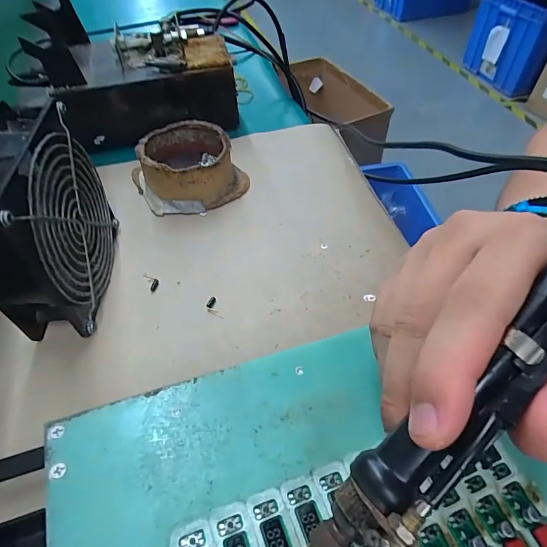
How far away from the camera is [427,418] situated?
4.79 inches

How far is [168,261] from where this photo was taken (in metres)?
0.318

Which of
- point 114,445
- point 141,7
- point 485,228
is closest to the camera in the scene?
point 485,228

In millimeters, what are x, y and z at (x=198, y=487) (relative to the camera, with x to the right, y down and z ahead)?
(-34, 97, 175)

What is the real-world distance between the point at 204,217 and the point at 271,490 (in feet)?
0.778

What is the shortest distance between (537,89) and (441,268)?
1998 millimetres

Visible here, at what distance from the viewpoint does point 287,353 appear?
0.223 metres

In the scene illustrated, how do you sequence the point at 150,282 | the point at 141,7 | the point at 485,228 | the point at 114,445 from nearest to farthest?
the point at 485,228, the point at 114,445, the point at 150,282, the point at 141,7

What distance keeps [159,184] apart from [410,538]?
0.312m

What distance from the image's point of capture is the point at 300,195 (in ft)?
1.235

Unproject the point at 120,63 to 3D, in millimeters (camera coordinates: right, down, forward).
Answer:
(-157, -216, 396)

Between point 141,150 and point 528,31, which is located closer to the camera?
point 141,150

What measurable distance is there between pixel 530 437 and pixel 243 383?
131 millimetres

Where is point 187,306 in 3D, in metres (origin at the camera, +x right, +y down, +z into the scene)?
(-0.064, 0.025, 0.288)

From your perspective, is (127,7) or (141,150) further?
(127,7)

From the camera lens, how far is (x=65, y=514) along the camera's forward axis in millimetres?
163

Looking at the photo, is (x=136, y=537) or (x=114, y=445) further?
(x=114, y=445)

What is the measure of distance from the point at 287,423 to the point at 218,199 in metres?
0.223

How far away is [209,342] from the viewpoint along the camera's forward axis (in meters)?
0.269

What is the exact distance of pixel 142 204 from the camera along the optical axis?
1.190 feet

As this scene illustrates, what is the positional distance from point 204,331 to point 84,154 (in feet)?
0.505

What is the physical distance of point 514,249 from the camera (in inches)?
5.61

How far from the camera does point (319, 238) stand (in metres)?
0.327
